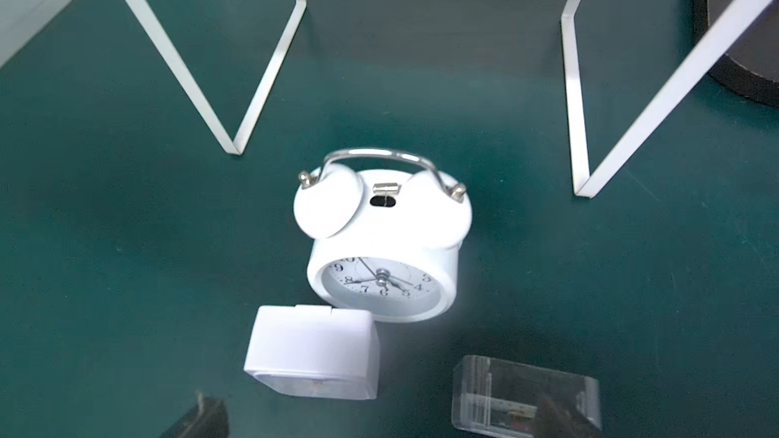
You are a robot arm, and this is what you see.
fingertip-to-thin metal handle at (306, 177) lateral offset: 38 mm to the left.
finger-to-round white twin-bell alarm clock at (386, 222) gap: 86 mm.
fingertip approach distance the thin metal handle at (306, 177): 103 mm.
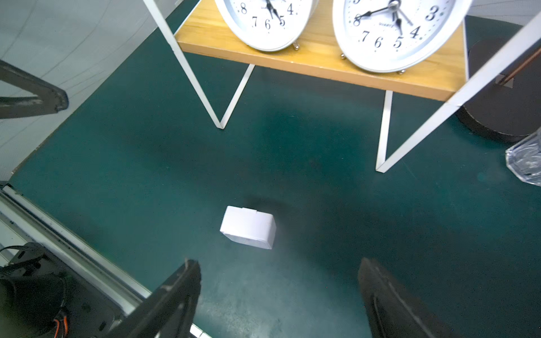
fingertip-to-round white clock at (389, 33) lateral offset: 91 mm to the right.
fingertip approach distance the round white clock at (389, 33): 126 mm.
